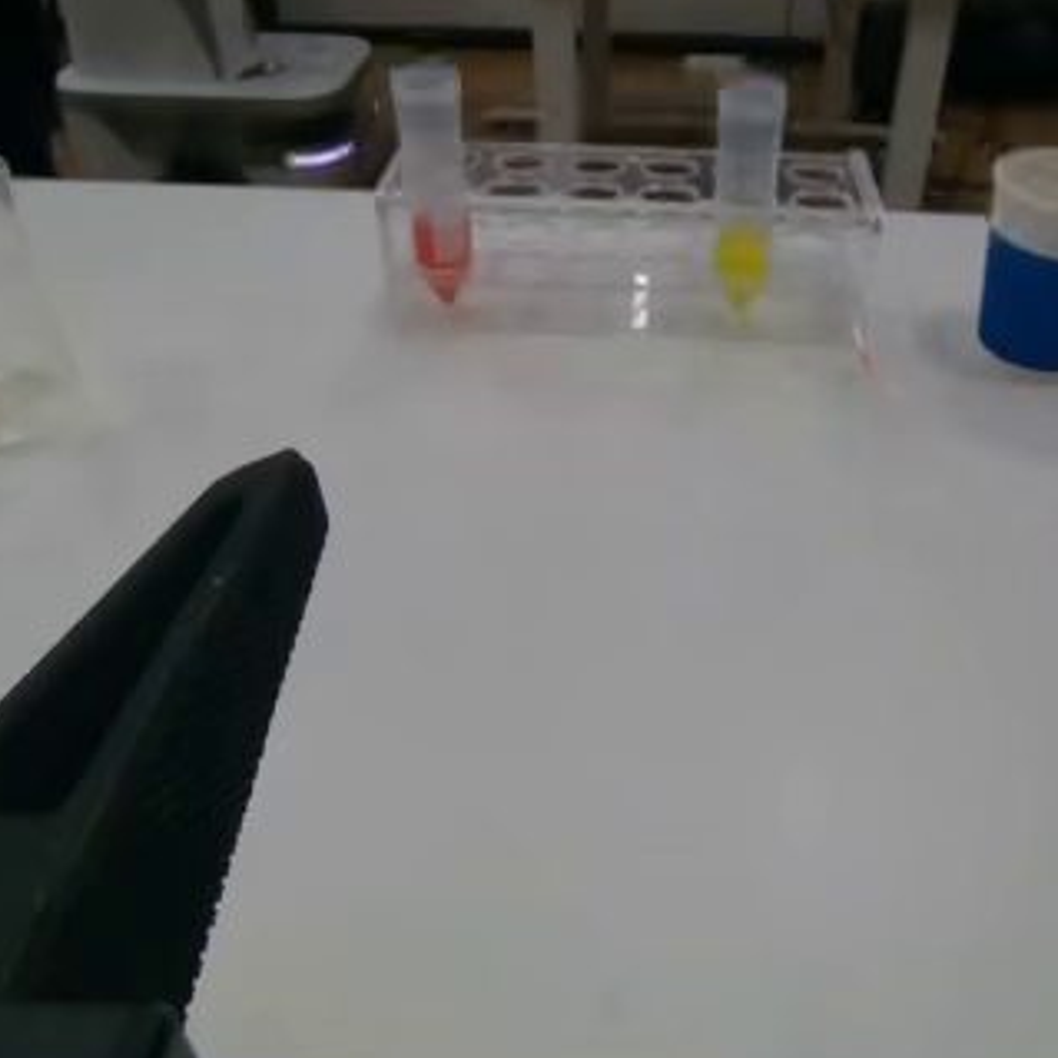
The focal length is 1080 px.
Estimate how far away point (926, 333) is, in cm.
56.4
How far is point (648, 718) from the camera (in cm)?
36.4
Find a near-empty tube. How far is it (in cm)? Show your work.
Position in the image: (426, 81)
Edges: (424, 63), (442, 301)
Apparent size = √((442 - 424)² + (301 - 63)²) = 239 px
Actual size ≈ 11.3 cm
Depth = focal length · actual size / apparent size = 1080 · 11.3 / 239 = 51.1 cm
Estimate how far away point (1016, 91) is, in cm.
305.5
